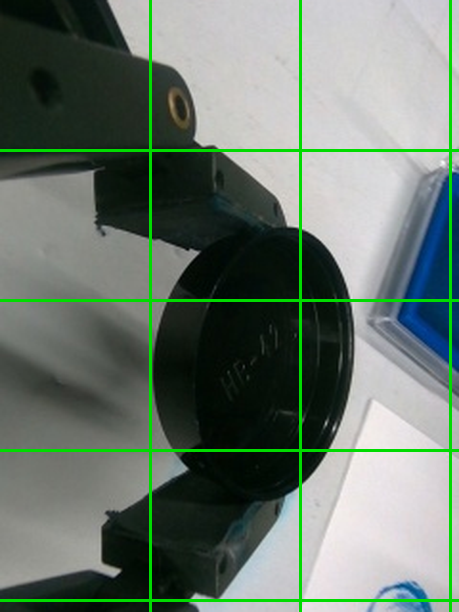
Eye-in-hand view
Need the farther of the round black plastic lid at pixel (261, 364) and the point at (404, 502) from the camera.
The point at (404, 502)

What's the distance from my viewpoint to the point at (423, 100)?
21.8 centimeters

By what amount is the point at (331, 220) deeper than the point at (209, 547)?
11.2 centimeters

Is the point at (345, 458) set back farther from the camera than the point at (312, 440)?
Yes

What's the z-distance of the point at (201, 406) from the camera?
7.9 centimeters

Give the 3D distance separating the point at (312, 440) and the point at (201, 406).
2.7 centimeters

